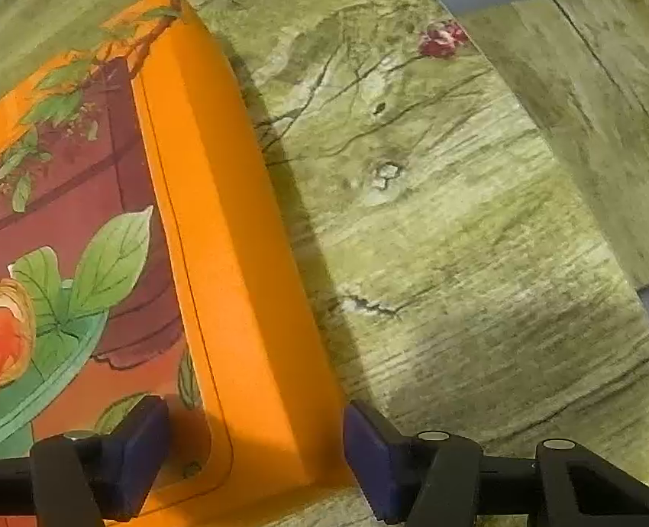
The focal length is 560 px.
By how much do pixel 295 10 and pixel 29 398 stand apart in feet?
0.83

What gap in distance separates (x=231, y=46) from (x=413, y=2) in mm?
109

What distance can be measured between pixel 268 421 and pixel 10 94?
0.24 metres

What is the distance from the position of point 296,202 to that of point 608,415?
16.6 centimetres

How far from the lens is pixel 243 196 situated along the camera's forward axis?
0.681 ft

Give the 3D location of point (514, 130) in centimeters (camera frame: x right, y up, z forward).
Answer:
(8.7, 6.0, 24.7)

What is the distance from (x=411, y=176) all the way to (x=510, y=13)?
516 mm

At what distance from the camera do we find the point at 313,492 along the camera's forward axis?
0.526ft

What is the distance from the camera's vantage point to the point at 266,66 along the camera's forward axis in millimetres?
303

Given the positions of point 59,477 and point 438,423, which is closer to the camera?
point 59,477

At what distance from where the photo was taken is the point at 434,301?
9.09 inches

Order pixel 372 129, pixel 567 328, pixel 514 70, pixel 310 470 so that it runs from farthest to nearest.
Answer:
pixel 514 70
pixel 372 129
pixel 567 328
pixel 310 470

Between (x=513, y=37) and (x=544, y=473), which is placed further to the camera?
(x=513, y=37)

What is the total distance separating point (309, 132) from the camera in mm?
278

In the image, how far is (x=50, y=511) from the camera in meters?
0.06

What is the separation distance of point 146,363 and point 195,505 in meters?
0.05

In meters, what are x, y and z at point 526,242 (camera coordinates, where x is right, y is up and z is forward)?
(0.084, 0.009, 0.228)

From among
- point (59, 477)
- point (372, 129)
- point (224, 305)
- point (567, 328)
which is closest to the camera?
point (59, 477)

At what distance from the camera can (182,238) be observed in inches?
7.62

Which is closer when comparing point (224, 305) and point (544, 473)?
point (544, 473)

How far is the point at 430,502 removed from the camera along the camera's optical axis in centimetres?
7.4

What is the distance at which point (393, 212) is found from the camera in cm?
25.0

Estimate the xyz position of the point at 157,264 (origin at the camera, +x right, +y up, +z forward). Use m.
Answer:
(-0.058, 0.000, 0.194)
